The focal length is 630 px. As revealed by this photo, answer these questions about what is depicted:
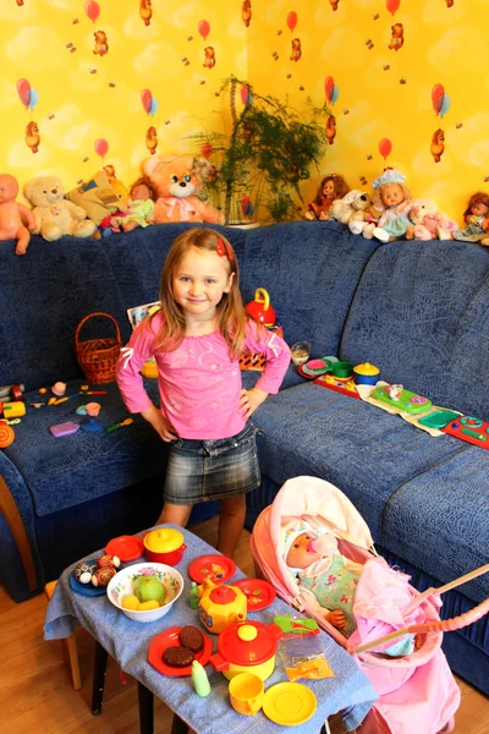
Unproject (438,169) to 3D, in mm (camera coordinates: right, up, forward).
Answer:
(759, 773, 2477)

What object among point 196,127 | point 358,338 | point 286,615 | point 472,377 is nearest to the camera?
point 286,615

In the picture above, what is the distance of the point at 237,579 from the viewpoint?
1.37 metres

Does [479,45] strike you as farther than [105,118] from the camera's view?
No

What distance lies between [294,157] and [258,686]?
2.35m

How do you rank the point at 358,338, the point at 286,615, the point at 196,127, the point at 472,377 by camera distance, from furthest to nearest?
the point at 196,127 > the point at 358,338 > the point at 472,377 > the point at 286,615

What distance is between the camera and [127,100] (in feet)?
9.31

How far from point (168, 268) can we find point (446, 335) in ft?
3.51

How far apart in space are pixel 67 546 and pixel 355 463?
36.5 inches

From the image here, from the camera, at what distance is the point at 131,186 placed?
2.95 meters

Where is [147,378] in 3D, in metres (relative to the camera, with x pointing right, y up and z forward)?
(-0.37, -0.04, 2.40)

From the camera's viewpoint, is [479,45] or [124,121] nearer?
[479,45]

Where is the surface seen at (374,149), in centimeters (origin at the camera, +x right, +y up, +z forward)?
(56, 93, 270)

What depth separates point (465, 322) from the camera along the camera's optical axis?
212 centimetres

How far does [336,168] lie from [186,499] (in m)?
1.80

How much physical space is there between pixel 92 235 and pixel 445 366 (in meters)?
1.49

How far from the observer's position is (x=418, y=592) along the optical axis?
1.47 meters

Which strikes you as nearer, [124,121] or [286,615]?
[286,615]

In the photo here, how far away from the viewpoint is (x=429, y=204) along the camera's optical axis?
2432mm

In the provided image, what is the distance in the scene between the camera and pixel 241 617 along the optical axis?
122cm

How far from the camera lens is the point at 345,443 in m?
1.92

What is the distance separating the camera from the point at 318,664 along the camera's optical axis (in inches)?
44.6

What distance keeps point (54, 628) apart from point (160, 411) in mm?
625
